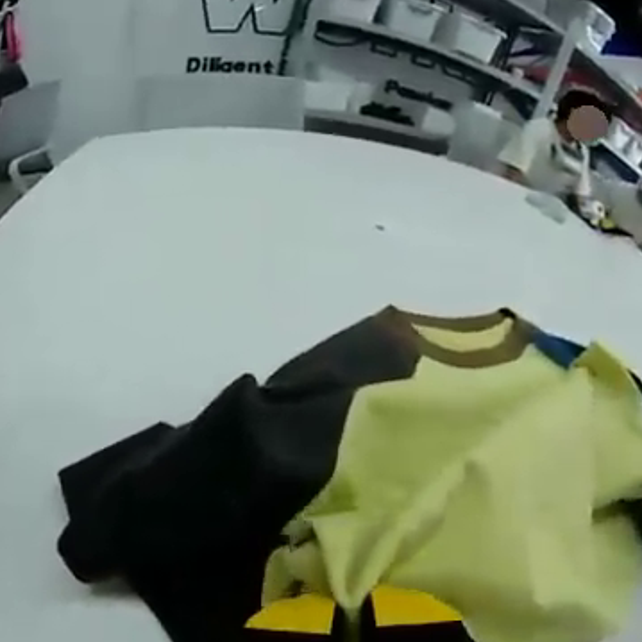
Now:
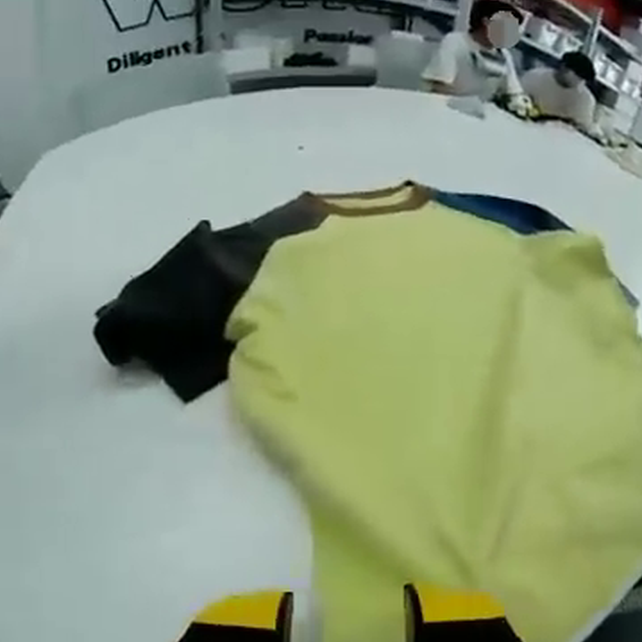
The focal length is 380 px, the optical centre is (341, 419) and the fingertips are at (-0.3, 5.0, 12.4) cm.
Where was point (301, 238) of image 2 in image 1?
[386, 392]
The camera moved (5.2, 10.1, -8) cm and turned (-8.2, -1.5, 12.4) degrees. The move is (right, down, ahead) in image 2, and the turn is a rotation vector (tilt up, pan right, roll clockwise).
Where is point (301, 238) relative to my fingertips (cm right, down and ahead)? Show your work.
Same point in image 1: (386, 392)
Lens distortion: too large to triangulate
Depth ≈ 25.8 cm
Right of the camera ≈ -3.0 cm
Down from the camera ≈ -13.4 cm
Offset = (right, down, depth) − fingertips = (-3.0, -13.4, 25.8) − (-0.3, 5.0, 12.4) = (-2.7, -18.4, 13.4) cm
If I closed now, would that point be between the fingertips? no
